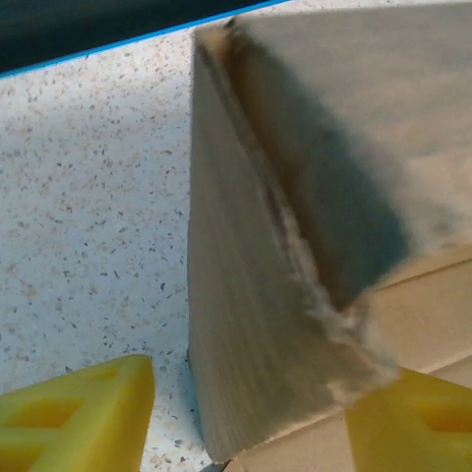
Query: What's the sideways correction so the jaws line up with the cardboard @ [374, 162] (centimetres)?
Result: right 1.2
